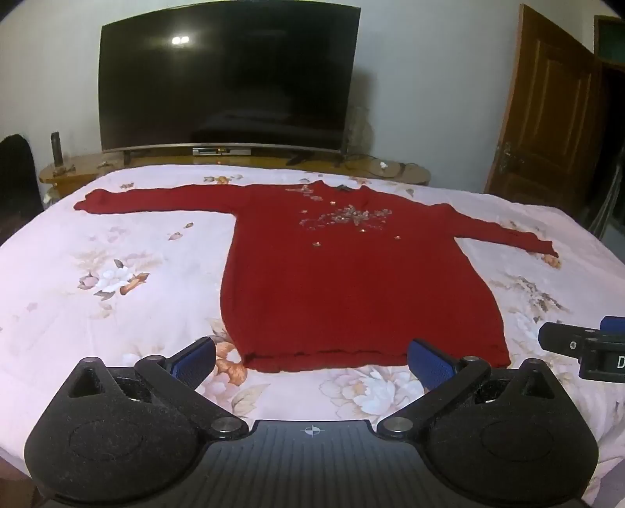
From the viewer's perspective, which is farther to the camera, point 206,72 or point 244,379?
point 206,72

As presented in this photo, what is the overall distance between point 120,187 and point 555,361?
0.94 meters

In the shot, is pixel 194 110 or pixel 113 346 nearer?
pixel 113 346

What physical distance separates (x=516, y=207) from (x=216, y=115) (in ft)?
4.08

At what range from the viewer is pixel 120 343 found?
26.3 centimetres

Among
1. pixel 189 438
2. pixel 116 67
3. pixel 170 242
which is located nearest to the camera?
pixel 189 438

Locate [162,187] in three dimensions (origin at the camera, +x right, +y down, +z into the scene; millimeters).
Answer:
(-359, -191, 611)

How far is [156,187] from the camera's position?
1.996 feet

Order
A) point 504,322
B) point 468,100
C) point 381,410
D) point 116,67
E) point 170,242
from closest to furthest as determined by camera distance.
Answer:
point 381,410 → point 504,322 → point 170,242 → point 116,67 → point 468,100

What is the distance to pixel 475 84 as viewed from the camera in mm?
1203

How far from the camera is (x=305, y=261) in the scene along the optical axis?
428mm

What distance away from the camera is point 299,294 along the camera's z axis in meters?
0.36

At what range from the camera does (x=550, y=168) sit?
4.325ft

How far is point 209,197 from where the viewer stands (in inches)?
22.65

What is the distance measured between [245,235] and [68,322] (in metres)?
0.30

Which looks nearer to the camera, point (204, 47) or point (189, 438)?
point (189, 438)

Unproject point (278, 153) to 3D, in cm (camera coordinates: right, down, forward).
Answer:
(-16.1, -50.6, 122.0)

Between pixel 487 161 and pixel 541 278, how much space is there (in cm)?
129.5

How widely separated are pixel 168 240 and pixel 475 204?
84.9 cm

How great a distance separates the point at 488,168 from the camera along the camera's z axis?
4.892 ft

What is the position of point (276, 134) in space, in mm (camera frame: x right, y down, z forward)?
(-162, -568, 1152)

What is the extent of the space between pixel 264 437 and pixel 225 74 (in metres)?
1.29

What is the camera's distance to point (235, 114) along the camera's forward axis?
1.08 meters
